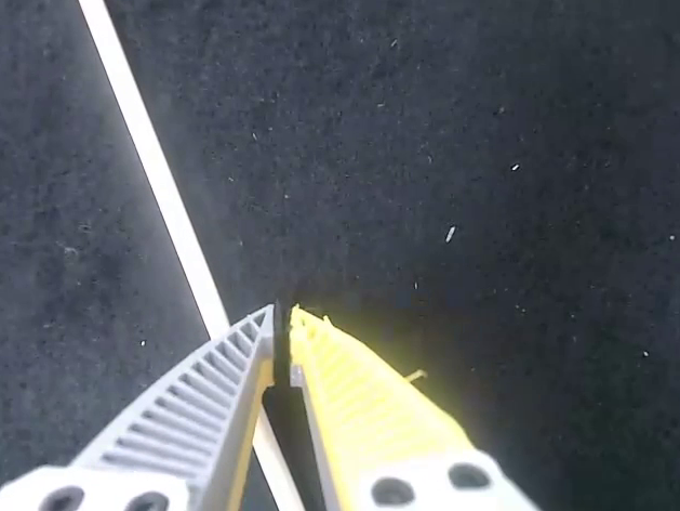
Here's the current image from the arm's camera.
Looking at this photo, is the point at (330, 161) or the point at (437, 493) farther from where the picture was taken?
The point at (330, 161)
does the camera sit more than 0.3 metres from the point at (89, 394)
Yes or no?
No
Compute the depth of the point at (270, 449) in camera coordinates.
About 0.121 metres
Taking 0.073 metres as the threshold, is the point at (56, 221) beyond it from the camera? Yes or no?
Yes
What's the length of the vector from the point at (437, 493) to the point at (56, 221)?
About 0.115 metres
